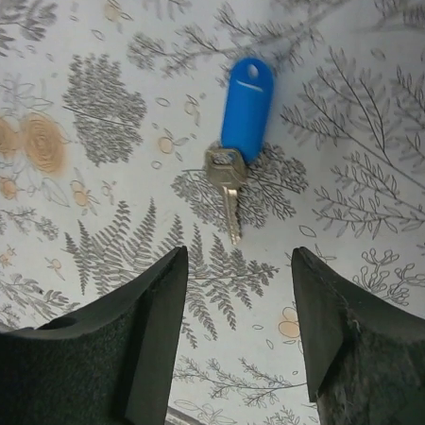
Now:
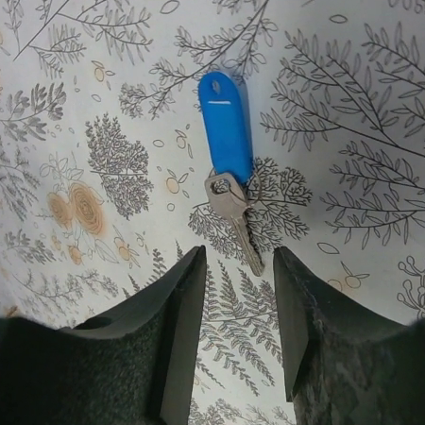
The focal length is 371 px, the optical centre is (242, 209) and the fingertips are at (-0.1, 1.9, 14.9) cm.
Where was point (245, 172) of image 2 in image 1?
[252, 152]
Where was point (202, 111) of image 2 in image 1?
[227, 88]
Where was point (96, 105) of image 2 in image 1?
[96, 42]
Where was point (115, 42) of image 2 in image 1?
out of view
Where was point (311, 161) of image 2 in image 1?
[316, 158]
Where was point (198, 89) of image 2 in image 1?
[230, 67]
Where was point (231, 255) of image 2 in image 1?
[210, 221]
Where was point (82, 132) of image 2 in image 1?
[65, 64]
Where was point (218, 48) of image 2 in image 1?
[260, 37]
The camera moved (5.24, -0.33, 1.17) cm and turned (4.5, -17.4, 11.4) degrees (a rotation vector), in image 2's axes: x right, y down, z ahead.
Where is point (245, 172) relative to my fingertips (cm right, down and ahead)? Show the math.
Same point in image 1: (252, 152)
Lens distortion: small
Corrected for the turn = (252, 152) rotated by (-4.5, 17.4, -11.4) degrees = (359, 167)
Parallax in x = 359 - 245 = 114 px
Pixels from centre = 359 - 242 = 117 px
Depth = (focal length * move right - pixels from centre * move ahead) / parallax = (371 * 5.24 - 117 * 1.17) / 114 = (1944.04 - 136.89) / 114 = 1807.15 / 114 = 15.9 cm
Right of the camera = (x - centre x) * depth / focal length = (245 - 242) * 15.9 / 371 = 0.1 cm
Down from the camera = (y - centre y) * depth / focal length = (172 - 209) * 15.9 / 371 = -1.6 cm
From the fingertips = (right, down, depth) - fingertips = (0.1, -1.6, 15.9) - (-0.1, 1.9, 14.9) = (0.2, -3.5, 1.0) cm
Between the fingers? no
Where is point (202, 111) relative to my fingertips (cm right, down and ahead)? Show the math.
Same point in image 1: (227, 88)
Lens distortion: small
Corrected for the turn = (227, 88) rotated by (-4.5, 17.4, -11.4) degrees = (319, 111)
Parallax in x = 319 - 202 = 117 px
Pixels from centre = 319 - 242 = 77 px
Depth = (focal length * move right - pixels from centre * move ahead) / parallax = (371 * 5.24 - 77 * 1.17) / 117 = (1944.04 - 90.09) / 117 = 1853.95 / 117 = 15.8 cm
Right of the camera = (x - centre x) * depth / focal length = (202 - 242) * 15.8 / 371 = -1.7 cm
Down from the camera = (y - centre y) * depth / focal length = (111 - 209) * 15.8 / 371 = -4.2 cm
From the fingertips = (right, down, depth) - fingertips = (-1.7, -4.2, 15.8) - (-0.1, 1.9, 14.9) = (-1.6, -6.1, 0.9) cm
Between the fingers? no
